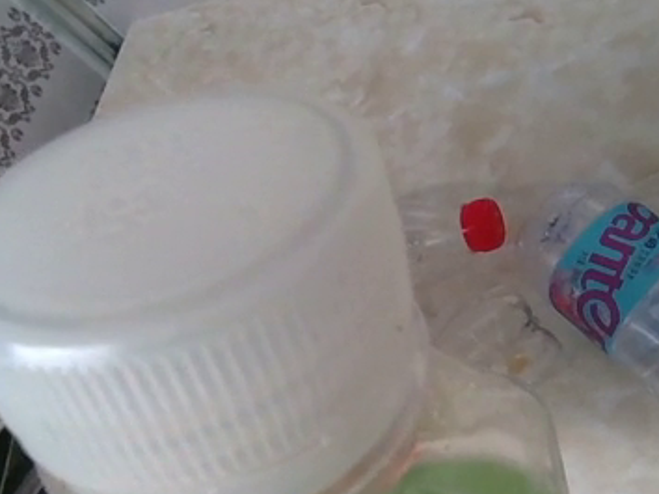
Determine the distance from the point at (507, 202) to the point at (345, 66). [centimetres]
Around 22.4 cm.

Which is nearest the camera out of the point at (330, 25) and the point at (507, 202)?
The point at (507, 202).

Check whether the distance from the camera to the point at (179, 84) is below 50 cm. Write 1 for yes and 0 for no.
0

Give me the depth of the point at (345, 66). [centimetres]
Around 64.6 cm.

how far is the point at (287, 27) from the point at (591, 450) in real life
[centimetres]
Around 49.4 cm.

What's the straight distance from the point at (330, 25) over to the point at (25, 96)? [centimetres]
Around 38.8 cm.

